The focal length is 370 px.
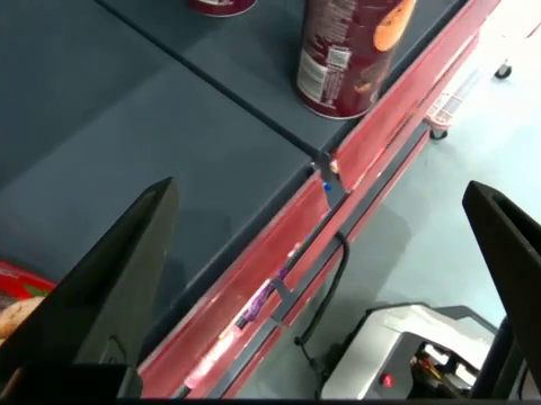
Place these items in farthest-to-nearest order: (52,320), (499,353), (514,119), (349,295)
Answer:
(514,119)
(349,295)
(499,353)
(52,320)

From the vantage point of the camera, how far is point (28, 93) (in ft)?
0.892

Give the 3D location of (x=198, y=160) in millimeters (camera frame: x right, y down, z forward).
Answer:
(-48, -28, 255)

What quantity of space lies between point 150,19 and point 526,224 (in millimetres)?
312

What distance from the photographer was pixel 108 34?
0.301m

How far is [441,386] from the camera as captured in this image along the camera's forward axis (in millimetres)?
891

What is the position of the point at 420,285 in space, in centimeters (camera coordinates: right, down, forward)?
(48.6, 26.9, 116.0)

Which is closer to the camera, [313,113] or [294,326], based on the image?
[313,113]

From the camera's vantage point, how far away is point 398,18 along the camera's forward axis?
0.207 metres

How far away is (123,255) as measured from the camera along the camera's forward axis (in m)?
0.089

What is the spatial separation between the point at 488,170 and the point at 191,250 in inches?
56.92

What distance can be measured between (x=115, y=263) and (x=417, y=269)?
122.8 cm

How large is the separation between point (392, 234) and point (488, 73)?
0.887m

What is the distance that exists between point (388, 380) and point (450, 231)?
0.621 meters

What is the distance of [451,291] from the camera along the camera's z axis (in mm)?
1159

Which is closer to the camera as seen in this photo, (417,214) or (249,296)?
(249,296)

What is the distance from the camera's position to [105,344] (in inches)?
3.02

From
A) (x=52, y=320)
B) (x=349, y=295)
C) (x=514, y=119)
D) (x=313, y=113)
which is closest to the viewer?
(x=52, y=320)

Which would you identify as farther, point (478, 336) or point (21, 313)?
point (478, 336)

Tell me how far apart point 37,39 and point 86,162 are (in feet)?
0.398

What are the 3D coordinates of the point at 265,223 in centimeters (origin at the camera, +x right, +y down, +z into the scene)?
(-0.3, 1.4, 24.3)

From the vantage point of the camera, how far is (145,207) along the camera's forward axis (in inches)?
4.14

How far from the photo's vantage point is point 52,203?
23.7 centimetres
